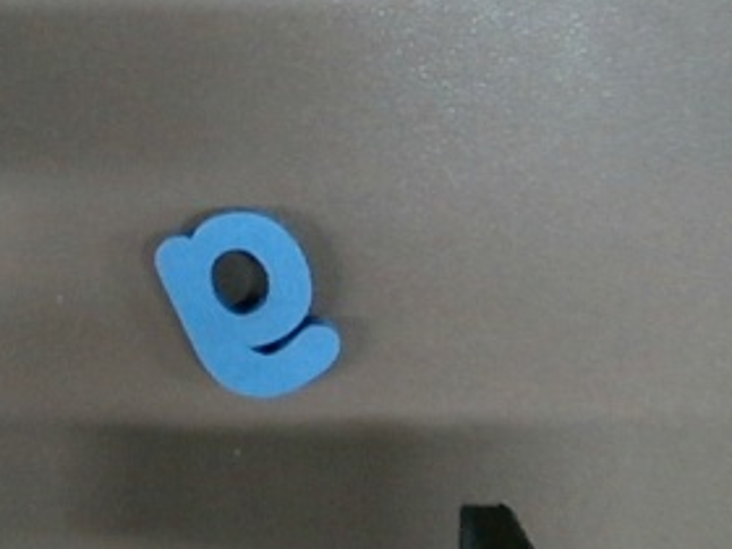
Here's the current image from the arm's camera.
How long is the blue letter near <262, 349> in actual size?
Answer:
3.3 cm
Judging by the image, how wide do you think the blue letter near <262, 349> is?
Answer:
2.3 cm
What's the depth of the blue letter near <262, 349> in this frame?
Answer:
17.6 cm
